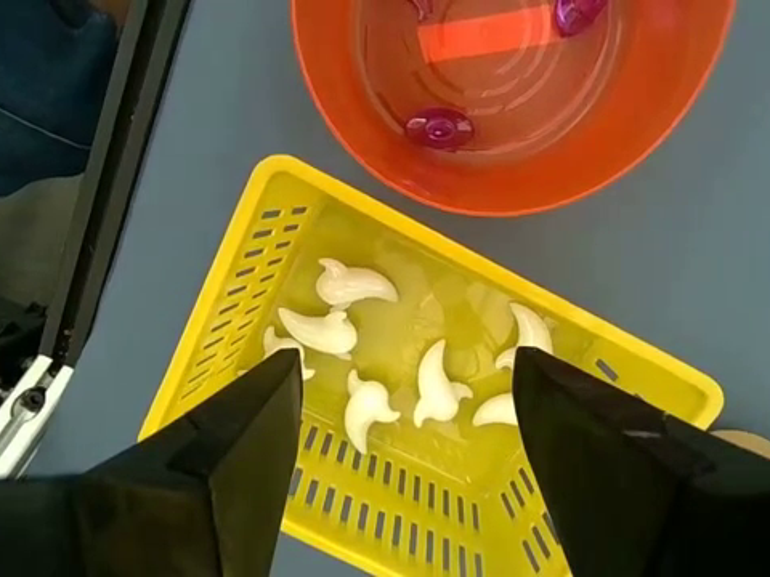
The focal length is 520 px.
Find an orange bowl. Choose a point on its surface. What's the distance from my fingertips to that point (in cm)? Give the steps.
Where the fingertips would meet: pixel (412, 376), depth ~ 10.9 cm
Orange bowl: pixel (576, 101), depth ~ 18.2 cm
Ahead = object depth - fingertip depth = 18.2 - 10.9 = 7.3 cm
Right of the fingertips ~ 6.5 cm
Down from the fingertips ~ -8.4 cm
Distance = sqrt(ahead**2 + right**2 + down**2) = sqrt(7.3**2 + 6.5**2 + (-8.4)**2) = 12.9 cm
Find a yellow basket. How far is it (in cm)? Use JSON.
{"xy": [422, 507], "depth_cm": 20.8}
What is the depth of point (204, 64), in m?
0.19
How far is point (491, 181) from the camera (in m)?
0.17
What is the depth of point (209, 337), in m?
0.17
